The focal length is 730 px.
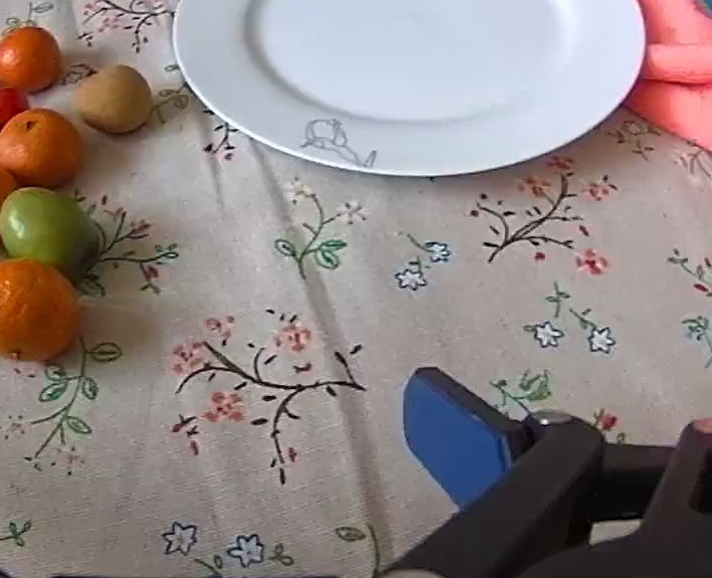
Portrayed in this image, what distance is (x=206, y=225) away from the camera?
247mm

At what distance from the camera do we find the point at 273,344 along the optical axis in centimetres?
22.2

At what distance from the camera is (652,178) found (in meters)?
0.271

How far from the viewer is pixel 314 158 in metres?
0.248

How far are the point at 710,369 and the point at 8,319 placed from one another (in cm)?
22.0

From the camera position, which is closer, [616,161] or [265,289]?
[265,289]

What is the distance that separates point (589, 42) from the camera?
283 mm

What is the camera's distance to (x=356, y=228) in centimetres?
24.9

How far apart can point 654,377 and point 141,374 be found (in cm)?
16.1

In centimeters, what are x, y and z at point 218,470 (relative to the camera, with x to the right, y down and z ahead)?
(-3.7, 5.1, 20.1)

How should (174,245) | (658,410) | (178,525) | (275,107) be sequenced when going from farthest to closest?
(275,107)
(174,245)
(658,410)
(178,525)

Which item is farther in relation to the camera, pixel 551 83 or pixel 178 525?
pixel 551 83

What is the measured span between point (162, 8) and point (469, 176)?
169 mm

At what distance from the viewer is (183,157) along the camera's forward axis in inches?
10.43

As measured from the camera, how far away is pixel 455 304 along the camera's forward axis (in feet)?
0.772

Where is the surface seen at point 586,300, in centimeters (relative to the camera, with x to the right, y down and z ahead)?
(7.7, 0.5, 23.9)

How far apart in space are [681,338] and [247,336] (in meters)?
0.144

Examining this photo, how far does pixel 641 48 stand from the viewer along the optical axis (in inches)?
10.78

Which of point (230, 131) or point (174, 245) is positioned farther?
point (230, 131)

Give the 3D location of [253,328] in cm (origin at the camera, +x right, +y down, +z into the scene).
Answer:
(-3.1, 1.2, 22.5)

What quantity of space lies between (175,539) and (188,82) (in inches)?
6.84

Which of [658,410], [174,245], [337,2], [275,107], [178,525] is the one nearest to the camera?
[178,525]

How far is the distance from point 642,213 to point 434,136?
84 mm
